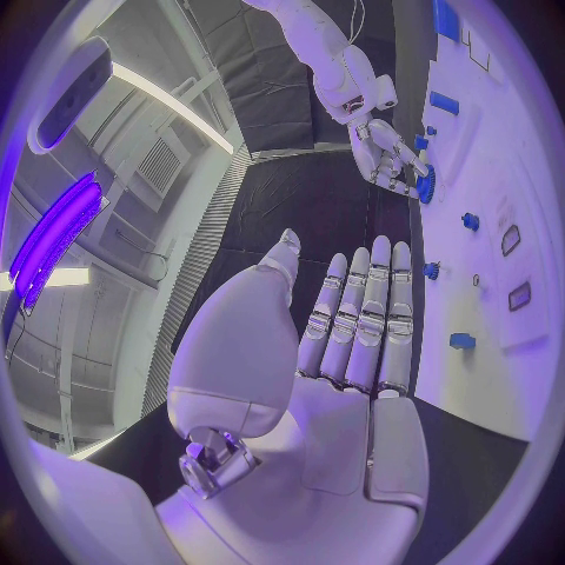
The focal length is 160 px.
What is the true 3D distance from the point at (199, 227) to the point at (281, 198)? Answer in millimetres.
959
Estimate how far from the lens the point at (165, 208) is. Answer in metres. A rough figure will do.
1.85
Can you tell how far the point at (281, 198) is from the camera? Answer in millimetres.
1093
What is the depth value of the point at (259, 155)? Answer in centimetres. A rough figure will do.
137
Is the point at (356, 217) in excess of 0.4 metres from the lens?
Yep
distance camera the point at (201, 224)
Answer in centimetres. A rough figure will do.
149
